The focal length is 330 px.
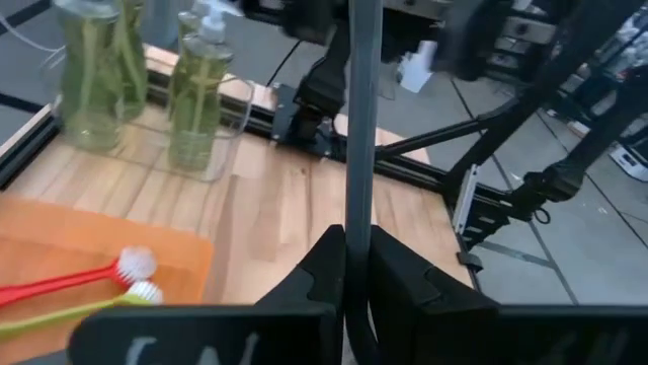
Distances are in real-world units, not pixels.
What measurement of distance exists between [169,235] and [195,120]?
0.580ft

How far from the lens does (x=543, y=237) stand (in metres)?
2.487

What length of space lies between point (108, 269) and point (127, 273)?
0.021 m

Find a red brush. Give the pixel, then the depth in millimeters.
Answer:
(61, 284), 331 millimeters

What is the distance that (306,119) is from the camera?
0.629 m

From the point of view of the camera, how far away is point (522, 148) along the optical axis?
11.940ft

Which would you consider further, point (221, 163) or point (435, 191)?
point (435, 191)

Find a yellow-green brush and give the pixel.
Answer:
[71,313]

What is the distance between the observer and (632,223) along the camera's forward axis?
11.180 ft

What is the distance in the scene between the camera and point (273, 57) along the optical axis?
271.6 centimetres

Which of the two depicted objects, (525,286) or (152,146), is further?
(525,286)

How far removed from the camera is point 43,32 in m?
1.798

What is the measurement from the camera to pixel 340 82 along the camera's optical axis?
0.564 m

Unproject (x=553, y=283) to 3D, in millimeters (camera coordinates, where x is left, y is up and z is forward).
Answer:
(-1504, -649, 2152)

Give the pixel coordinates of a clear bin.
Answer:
(218, 143)

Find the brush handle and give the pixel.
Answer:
(359, 204)

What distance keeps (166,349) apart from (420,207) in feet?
2.327

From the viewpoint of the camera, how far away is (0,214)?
0.341 metres

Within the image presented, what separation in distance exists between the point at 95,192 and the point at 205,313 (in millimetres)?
495

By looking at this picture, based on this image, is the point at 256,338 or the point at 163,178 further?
the point at 163,178

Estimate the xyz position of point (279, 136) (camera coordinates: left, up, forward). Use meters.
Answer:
(0.091, 0.095, 0.636)
